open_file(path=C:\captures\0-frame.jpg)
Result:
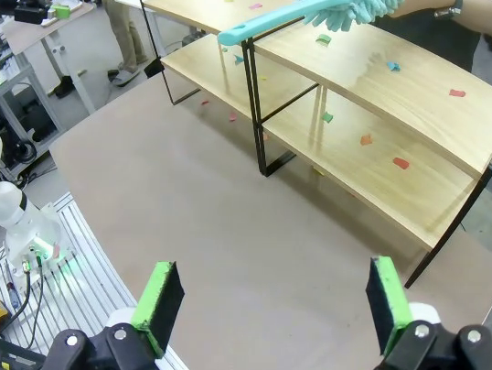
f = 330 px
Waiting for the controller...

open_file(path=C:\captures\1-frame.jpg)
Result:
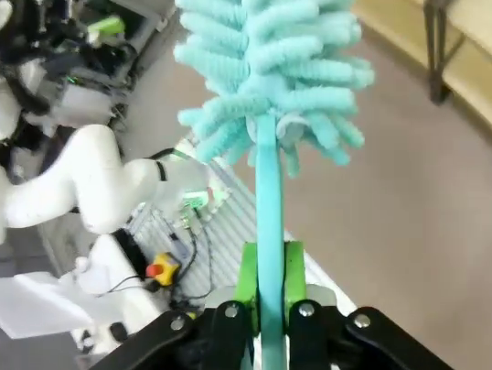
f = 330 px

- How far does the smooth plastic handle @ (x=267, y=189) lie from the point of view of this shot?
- About 13cm
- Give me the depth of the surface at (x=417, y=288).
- About 55cm
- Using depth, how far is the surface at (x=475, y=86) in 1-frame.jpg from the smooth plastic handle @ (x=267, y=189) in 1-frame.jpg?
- About 42cm
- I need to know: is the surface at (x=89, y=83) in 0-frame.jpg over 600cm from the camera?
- No
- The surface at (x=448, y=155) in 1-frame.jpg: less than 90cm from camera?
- Yes
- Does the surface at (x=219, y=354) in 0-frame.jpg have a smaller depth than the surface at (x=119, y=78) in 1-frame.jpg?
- Yes
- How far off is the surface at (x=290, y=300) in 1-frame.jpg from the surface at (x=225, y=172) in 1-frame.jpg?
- About 85cm
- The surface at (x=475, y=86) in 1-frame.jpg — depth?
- About 37cm
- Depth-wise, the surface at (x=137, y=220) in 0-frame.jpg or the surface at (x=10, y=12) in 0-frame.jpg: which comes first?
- The surface at (x=10, y=12) in 0-frame.jpg
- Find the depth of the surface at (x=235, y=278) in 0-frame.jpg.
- About 62cm
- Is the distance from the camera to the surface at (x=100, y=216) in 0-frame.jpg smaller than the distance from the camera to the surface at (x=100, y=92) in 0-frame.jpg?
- Yes
